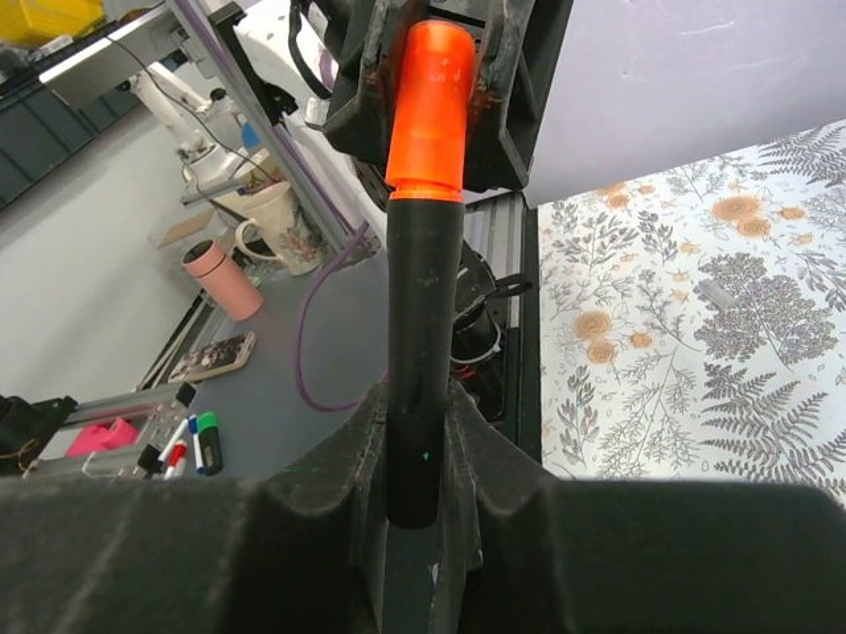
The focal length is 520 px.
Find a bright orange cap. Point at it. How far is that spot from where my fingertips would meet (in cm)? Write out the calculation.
Where the fingertips would meet: pixel (418, 389), depth ≈ 14.9 cm
Bright orange cap: pixel (430, 98), depth ≈ 10.3 cm
Forward = object depth - fingertip depth = 10.3 - 14.9 = -4.6 cm
Right of the fingertips ≈ 0.3 cm
Down from the fingertips ≈ -6.4 cm
Distance = √(forward² + right² + down²) = √((-4.6)² + 0.3² + (-6.4)²) = 7.9 cm
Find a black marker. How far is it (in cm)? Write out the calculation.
Pixel: (421, 330)
Opposite edges: (389, 272), (456, 276)
Span in the image = √((456 - 389)² + (276 - 272)²) = 67 px
Physical span ≈ 1.4 cm
Depth = focal length × physical span / span in the image = 520 × 1.4 / 67 = 10.9 cm
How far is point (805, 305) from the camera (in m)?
0.458
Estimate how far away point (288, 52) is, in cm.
37.6
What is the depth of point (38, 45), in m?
2.217
